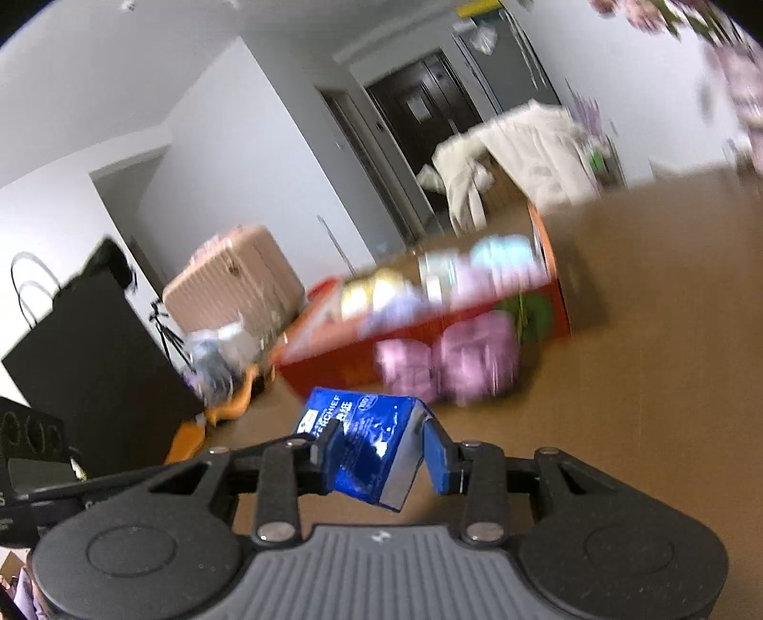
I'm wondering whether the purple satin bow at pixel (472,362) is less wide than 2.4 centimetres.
No.
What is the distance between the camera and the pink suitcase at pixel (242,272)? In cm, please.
~67.8 centimetres.
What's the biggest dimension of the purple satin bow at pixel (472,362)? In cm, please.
~11.9 centimetres.
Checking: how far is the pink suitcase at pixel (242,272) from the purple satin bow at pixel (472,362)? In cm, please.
~57.1 centimetres.
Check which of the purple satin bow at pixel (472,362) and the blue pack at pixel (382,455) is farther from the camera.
The purple satin bow.
